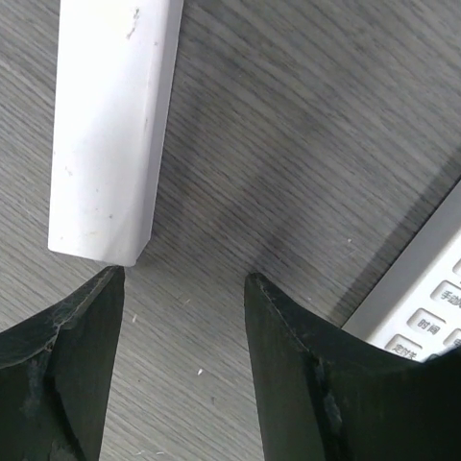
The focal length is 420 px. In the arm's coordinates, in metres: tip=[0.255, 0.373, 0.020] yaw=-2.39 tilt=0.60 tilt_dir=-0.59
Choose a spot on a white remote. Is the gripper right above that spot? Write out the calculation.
White remote: at (113, 125)
Where the gripper would land: (184, 272)
Gap right in the image ≈ -0.015 m
Gap up in the image ≈ 0.054 m
Image right, in the arm's axes = (cos(yaw), sin(yaw)) = (cos(-2.39), sin(-2.39)) = (-0.731, -0.683)
Image up, in the arm's axes = (-sin(yaw), cos(yaw)) = (0.683, -0.731)
Move = gap right × image right + gap up × image up = -0.015 × (-0.731, -0.683) + 0.054 × (0.683, -0.731) = (0.048, -0.029) m
Target = tip + move = (0.255, 0.373) + (0.048, -0.029) = (0.303, 0.344) m
Distance to move = √(0.048² + (-0.029)²) = 0.056 m
Lined up (within 0.02 m)? 0.056 ≥ 0.02, so no
